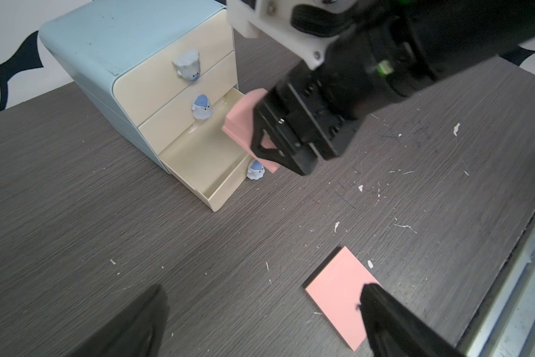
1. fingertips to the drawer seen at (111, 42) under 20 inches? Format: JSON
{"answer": true}
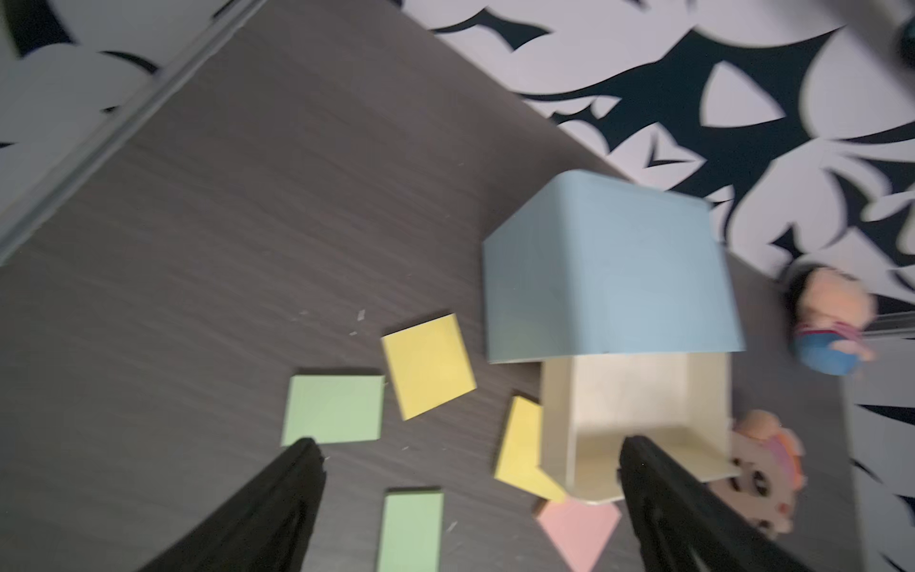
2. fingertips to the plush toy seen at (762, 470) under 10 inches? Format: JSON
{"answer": false}
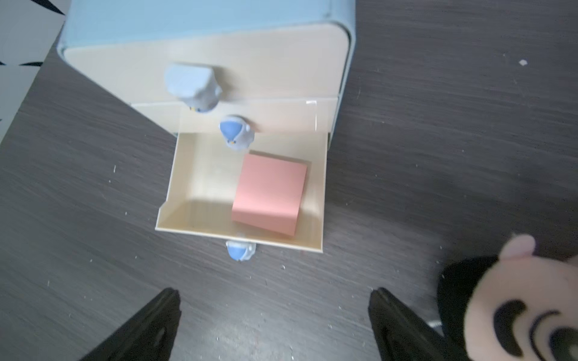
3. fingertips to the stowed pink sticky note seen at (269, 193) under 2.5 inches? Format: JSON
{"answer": false}
